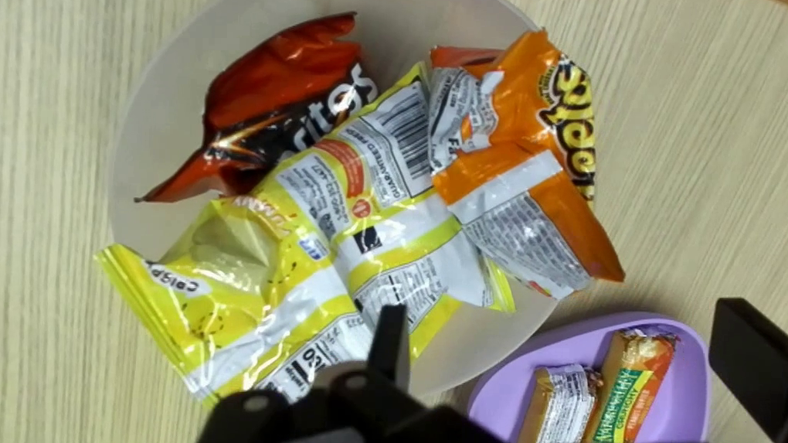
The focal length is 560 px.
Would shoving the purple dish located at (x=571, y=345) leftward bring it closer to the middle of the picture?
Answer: yes
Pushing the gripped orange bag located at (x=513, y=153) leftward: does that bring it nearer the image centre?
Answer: yes
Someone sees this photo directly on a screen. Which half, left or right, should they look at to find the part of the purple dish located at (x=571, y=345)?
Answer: right
